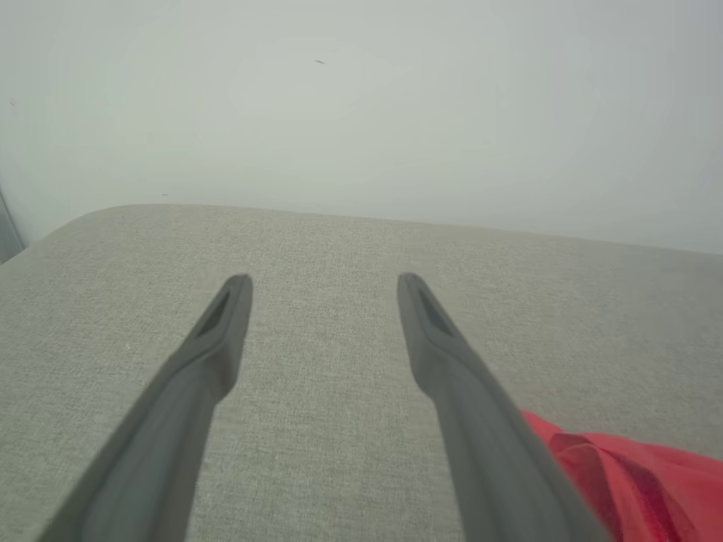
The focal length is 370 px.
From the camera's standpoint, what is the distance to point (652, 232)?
2.102 ft

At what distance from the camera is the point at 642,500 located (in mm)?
186

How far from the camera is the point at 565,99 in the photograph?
53.1 cm

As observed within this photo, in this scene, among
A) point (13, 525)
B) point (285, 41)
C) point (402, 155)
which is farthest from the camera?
point (402, 155)

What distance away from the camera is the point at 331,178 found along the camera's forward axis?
1.988 feet

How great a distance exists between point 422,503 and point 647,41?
0.63 meters

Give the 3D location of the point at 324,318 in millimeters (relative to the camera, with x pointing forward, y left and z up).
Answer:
(285, 29, -36)

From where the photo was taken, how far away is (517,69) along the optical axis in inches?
20.15

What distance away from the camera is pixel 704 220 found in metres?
0.62

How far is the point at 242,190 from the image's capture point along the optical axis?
0.63m

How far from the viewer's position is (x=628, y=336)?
0.989 ft

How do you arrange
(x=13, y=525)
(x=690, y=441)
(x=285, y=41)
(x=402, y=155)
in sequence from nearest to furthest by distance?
(x=13, y=525) → (x=690, y=441) → (x=285, y=41) → (x=402, y=155)

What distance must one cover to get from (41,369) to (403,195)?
1.703 ft

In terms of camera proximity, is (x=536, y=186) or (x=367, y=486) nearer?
(x=367, y=486)

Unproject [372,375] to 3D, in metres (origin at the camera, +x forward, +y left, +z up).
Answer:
(0.245, -0.007, -0.068)

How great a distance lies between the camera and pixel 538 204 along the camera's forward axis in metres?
0.62

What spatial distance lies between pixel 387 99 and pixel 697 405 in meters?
0.48

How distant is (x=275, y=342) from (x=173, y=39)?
50.3cm

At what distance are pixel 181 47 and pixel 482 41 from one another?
0.43 meters

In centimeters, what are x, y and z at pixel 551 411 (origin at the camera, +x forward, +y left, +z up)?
(23.7, -11.7, -8.7)

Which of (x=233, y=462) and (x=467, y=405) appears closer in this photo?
(x=467, y=405)

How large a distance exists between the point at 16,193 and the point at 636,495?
0.96 metres

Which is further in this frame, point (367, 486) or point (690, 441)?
point (690, 441)
